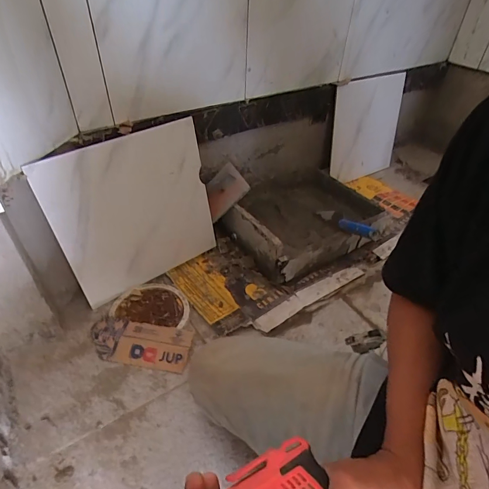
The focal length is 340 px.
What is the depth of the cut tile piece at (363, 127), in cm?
136.9
